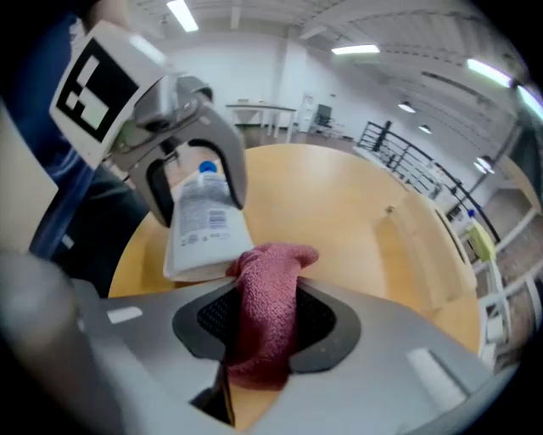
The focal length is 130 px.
| the spot at (273, 154) depth (from camera) | 38.1 cm |
| direct distance the spot at (388, 220)–the spot at (220, 193) | 34.7 cm |
| range to the spot at (220, 193) | 14.6 cm |
| camera-to-spot at (388, 220) distance | 23.4 cm |
| the spot at (319, 170) vs the spot at (223, 200) nearer | The spot at (223, 200) |
